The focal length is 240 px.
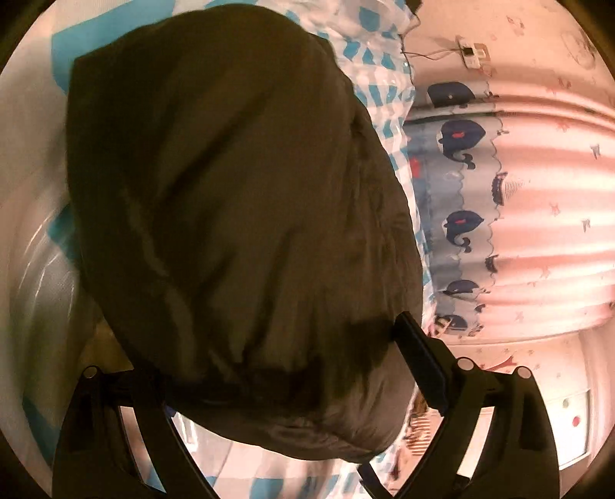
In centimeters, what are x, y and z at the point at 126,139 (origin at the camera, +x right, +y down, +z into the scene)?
(-7.4, -4.5, 7.0)

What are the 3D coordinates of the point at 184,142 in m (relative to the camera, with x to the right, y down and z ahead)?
(-0.048, -0.043, 0.080)

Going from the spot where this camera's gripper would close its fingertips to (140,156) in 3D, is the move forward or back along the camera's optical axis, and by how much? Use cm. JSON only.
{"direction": "back", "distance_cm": 5.7}

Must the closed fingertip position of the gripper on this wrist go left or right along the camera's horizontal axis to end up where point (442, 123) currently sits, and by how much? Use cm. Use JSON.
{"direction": "right", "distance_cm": 55.9}

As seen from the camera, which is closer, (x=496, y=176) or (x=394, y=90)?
(x=394, y=90)

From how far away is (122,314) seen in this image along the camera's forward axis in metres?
0.07

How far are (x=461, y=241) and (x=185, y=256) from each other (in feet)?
4.37

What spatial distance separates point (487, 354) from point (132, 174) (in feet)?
7.57

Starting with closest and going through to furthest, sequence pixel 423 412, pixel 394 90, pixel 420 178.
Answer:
pixel 394 90 < pixel 420 178 < pixel 423 412

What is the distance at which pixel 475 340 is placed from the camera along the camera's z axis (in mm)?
1486

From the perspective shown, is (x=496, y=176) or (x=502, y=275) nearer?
(x=496, y=176)

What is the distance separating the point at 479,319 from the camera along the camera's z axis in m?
1.35

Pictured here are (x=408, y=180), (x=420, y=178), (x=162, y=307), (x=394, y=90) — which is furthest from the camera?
(x=420, y=178)

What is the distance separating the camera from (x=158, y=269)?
0.08m

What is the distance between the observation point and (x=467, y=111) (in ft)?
2.23

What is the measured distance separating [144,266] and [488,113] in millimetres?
1145

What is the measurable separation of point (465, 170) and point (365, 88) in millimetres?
712

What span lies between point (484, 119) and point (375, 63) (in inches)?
24.31

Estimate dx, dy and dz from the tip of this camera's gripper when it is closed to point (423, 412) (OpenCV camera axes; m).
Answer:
(0.821, 1.106, 1.091)

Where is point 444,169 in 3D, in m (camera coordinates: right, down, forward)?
(0.618, -0.355, 0.887)

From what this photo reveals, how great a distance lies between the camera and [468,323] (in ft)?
4.65

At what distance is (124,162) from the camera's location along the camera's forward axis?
0.07 m

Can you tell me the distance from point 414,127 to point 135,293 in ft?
3.44

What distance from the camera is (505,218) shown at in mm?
887

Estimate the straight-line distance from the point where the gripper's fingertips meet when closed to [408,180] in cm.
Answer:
72.2

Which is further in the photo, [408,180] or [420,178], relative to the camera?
[420,178]

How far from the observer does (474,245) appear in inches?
41.23
